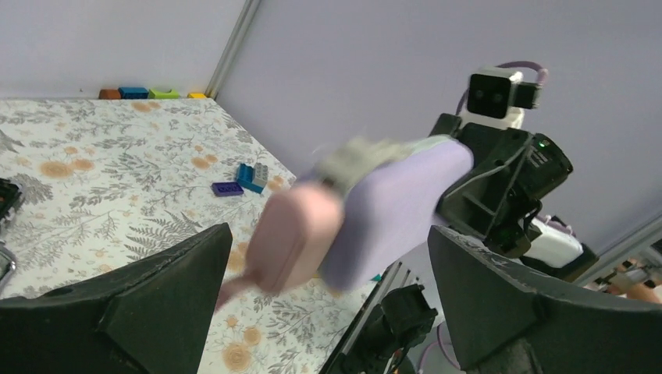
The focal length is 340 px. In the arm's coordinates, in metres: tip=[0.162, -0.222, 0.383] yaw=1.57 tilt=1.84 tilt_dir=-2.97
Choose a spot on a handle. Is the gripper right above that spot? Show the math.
Handle: pixel (293, 234)
Where the gripper would land: (327, 232)
Offset right in the picture ≈ -0.017 m
Offset up in the picture ≈ -0.013 m
Picture right, in the arm's axes = (cos(yaw), sin(yaw)) = (cos(1.57), sin(1.57)) = (0.001, 1.000)
Picture up, in the arm's axes = (-sin(yaw), cos(yaw)) = (-1.000, 0.001)
Move = offset right × picture right + offset up × picture up = -0.017 × (0.001, 1.000) + (-0.013) × (-1.000, 0.001) = (0.013, -0.017) m
Goal = tip + move = (0.162, -0.222) + (0.013, -0.017) = (0.175, -0.239) m
Distance to move = √(0.013² + (-0.017)²) = 0.021 m
Lined up (within 0.02 m)? 0.021 ≥ 0.02, so no
